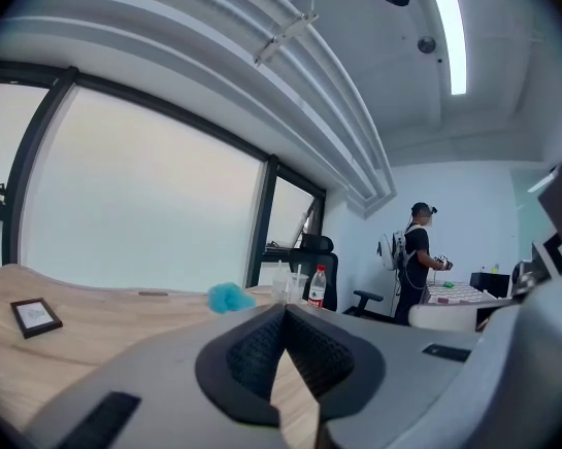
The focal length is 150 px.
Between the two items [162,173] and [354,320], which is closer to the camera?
[354,320]

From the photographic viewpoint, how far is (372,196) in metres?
2.43

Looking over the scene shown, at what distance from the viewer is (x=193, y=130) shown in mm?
892

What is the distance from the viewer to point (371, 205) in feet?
7.97

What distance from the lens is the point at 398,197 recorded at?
214.5 cm

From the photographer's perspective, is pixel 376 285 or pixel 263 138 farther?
pixel 376 285

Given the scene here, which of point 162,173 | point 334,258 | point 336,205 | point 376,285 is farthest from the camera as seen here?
point 376,285

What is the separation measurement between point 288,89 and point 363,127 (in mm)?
632

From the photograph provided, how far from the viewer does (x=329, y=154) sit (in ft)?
4.94

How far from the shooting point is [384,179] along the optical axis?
1959 millimetres

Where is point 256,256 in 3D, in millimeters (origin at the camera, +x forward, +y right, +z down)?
(1206, -196, 258)

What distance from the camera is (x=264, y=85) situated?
0.81 meters

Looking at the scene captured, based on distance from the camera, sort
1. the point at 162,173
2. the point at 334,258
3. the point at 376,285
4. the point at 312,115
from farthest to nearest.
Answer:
the point at 376,285 > the point at 334,258 > the point at 312,115 > the point at 162,173

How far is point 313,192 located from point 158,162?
156.5 centimetres

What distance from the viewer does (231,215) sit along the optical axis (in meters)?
1.15

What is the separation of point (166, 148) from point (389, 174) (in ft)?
7.23

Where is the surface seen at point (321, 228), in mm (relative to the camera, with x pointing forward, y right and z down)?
(1906, 503, 45)

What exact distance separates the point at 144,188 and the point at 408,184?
3.18 meters

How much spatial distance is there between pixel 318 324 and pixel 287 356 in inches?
15.29

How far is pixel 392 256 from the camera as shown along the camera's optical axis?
1.48 metres

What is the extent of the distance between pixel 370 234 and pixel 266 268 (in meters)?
1.90

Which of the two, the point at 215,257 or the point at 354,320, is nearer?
the point at 354,320

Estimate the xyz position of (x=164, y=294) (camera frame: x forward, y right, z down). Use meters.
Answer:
(0.524, -0.484, 0.290)
